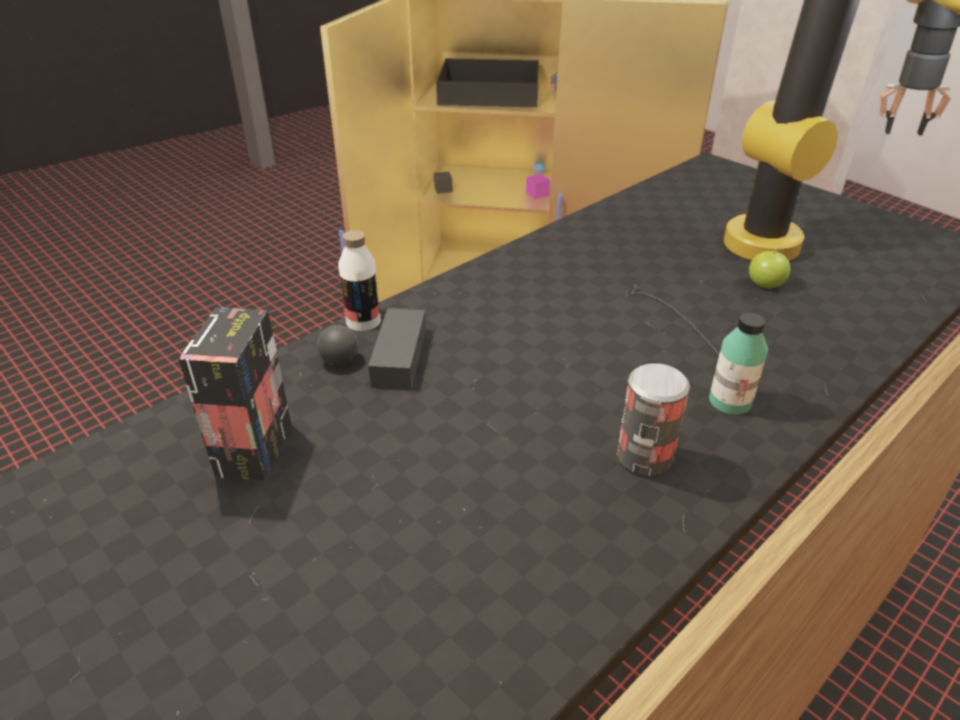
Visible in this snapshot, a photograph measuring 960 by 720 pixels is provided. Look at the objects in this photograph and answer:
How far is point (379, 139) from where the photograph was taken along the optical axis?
1.829 m

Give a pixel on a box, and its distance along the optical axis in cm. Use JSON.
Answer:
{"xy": [237, 392], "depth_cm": 77.5}

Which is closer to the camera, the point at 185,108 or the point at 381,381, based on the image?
the point at 381,381

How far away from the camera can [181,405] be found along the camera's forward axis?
963 millimetres

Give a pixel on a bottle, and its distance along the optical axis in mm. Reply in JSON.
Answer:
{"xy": [740, 366], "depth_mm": 906}

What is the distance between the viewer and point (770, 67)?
314.2 centimetres

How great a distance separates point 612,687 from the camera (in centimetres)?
154.4

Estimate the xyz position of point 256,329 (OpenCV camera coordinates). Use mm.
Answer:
(-244, -33, 799)

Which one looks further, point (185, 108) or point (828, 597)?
point (185, 108)

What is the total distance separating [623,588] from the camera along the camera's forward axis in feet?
2.422

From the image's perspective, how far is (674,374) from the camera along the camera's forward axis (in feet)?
2.690

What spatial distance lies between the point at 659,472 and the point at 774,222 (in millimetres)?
607

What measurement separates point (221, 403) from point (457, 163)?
1.715 meters

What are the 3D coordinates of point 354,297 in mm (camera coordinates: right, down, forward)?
(-183, -91, 1065)

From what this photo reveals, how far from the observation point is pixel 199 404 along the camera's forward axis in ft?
2.595

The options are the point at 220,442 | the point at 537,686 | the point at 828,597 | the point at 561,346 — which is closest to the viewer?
the point at 537,686

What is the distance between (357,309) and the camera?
1078 millimetres

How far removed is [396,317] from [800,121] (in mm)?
699

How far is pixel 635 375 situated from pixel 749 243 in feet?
1.864
